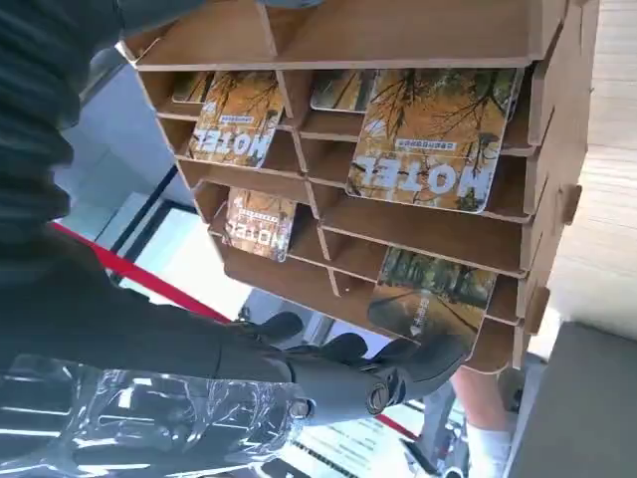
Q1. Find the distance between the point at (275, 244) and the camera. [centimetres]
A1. 23.9 centimetres from the camera.

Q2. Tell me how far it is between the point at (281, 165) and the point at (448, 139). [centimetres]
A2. roughly 8.7 centimetres

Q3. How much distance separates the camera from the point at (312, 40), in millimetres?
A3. The point at (312, 40) sits about 159 millimetres away.

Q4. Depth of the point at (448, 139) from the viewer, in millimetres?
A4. The depth is 138 millimetres.

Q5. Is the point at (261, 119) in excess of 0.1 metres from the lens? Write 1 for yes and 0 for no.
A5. 1

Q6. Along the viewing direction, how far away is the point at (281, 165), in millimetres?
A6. 201 millimetres from the camera.

